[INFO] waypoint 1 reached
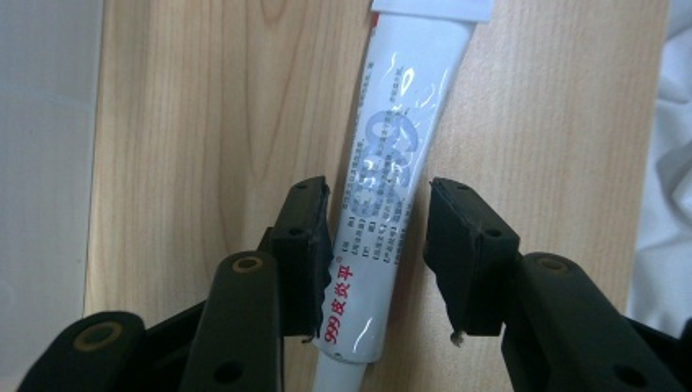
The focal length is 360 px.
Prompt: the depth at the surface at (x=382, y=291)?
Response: 9.7 cm.

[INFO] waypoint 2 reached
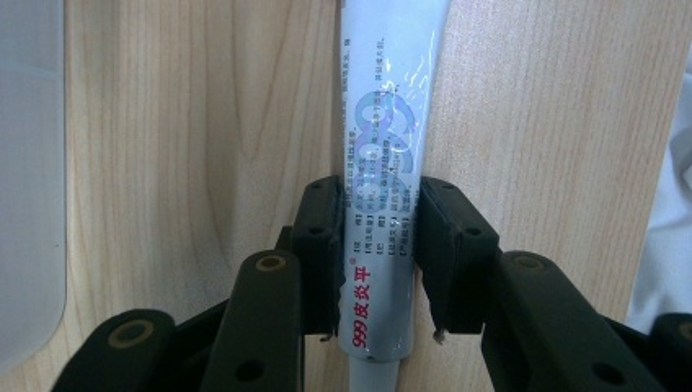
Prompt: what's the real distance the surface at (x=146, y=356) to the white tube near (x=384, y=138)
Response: 6.3 cm.

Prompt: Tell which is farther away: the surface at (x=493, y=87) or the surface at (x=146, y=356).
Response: The surface at (x=493, y=87).

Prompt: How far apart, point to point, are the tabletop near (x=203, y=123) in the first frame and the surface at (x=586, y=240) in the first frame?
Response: 13.2 cm.

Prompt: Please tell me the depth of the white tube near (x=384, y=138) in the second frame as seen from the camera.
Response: 8.4 cm.

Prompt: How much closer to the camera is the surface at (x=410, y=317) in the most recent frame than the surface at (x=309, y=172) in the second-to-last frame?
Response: 2.1 cm.

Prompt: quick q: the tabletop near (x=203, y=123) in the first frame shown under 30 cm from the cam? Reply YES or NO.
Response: YES.

